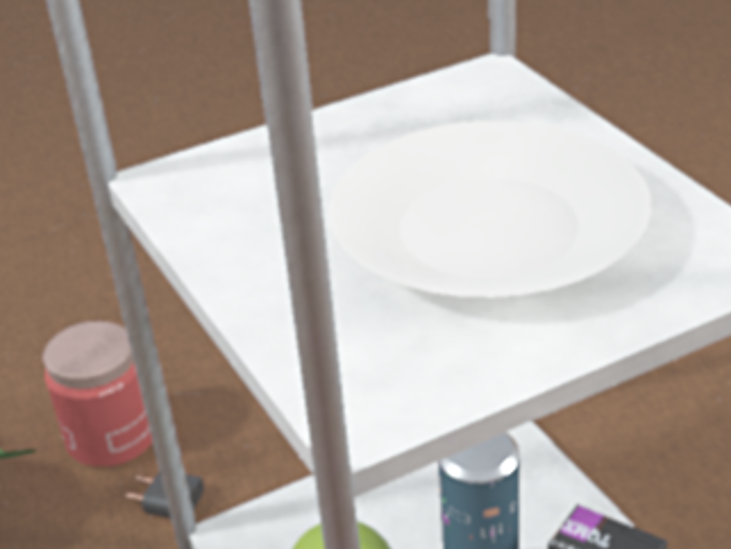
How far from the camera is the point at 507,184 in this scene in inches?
29.79

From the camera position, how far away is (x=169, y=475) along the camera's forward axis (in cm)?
93.9

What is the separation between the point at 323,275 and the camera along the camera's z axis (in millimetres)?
505

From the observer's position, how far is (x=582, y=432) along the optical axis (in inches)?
41.77

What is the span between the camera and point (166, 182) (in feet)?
2.60

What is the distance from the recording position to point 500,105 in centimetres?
84.1

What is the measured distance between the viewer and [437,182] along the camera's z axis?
29.97 inches
